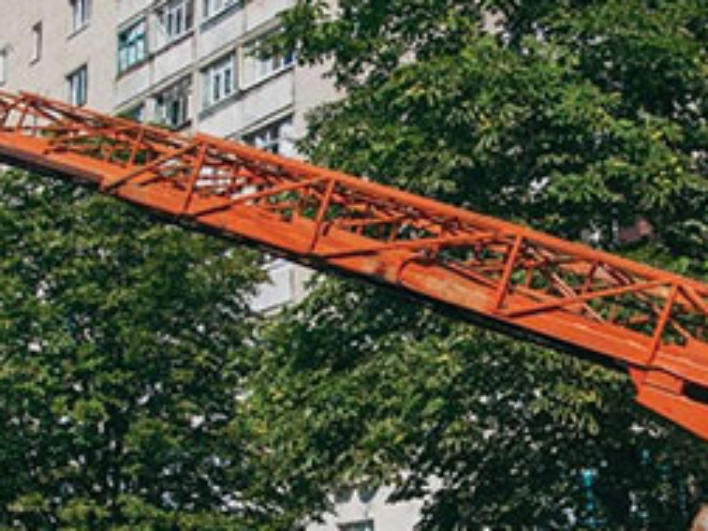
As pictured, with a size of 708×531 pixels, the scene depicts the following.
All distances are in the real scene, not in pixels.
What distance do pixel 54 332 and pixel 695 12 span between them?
1303cm

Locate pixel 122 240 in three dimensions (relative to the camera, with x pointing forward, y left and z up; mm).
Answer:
(26312, 3807, 403)

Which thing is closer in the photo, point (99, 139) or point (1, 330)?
point (99, 139)

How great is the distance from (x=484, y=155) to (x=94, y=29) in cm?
3584

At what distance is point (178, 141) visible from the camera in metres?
11.8

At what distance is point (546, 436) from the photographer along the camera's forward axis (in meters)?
15.2

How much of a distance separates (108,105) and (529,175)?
108 ft

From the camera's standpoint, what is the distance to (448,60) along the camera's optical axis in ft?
51.3

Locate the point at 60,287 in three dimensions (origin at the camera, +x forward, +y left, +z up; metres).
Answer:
(26.08, 4.79, -0.38)

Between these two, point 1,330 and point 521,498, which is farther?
point 1,330

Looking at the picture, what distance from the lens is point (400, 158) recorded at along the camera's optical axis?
16.0 meters

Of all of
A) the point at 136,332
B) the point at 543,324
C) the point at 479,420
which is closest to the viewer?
the point at 543,324

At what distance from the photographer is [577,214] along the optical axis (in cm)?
1531

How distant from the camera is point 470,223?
10944mm

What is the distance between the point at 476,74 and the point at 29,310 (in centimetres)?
1224

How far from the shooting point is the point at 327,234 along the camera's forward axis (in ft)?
36.6

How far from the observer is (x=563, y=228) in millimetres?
15412

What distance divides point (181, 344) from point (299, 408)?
30.9ft

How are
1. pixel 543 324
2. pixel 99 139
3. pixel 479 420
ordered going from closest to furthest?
pixel 543 324 < pixel 99 139 < pixel 479 420

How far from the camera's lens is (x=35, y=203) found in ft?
88.2

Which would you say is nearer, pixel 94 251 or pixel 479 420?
pixel 479 420

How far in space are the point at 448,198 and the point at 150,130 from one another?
15.0 ft

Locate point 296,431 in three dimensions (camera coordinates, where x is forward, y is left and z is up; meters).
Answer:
(16.22, 0.59, -1.70)
